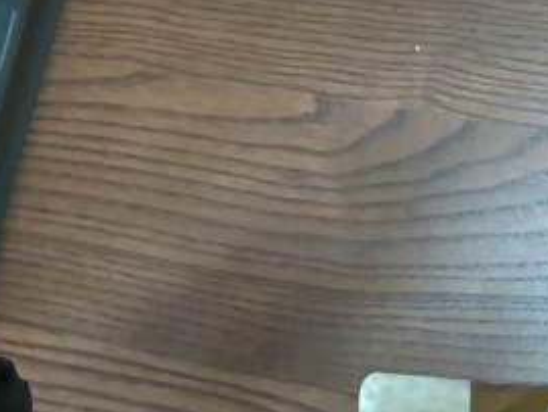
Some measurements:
Tell me the distance from the viewpoint to point (349, 223). Report lengths in mm. Leave out the unit.
280
Please report the distance between the lens and point (82, 400). Report lengths in mm. Leave out the unit.
299
Which object lies further away from the lens, point (479, 249) or point (60, 313)?
point (60, 313)
What's the z-distance of point (7, 58) from the camera, in mm? Leave out the unit.
274
From where this photo was taken, how far away is point (184, 398), in mm? Leave out the unit.
288
Depth of point (43, 168) from the viewer, in mm? Leave out the unit.
318
Distance of point (7, 58) relative to point (43, 168), in mm? Leave out the unit.
60
